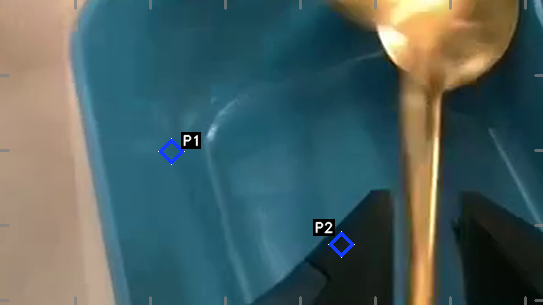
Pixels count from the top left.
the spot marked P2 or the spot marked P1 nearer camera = the spot marked P2
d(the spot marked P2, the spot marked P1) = 0.111 m
